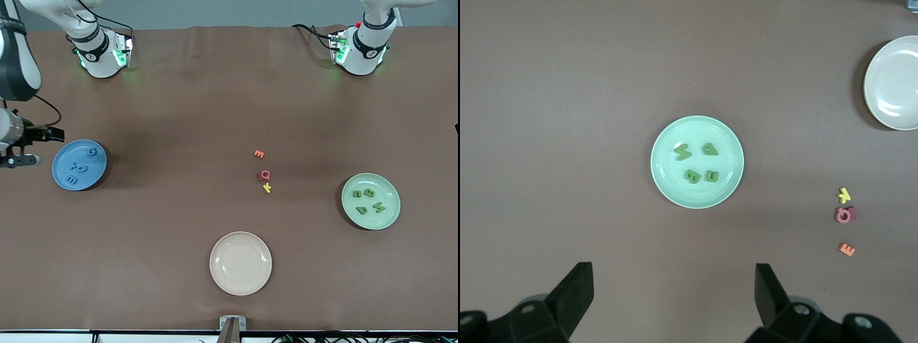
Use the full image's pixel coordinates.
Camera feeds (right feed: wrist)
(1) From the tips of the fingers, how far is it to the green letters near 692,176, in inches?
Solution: 17.7 in
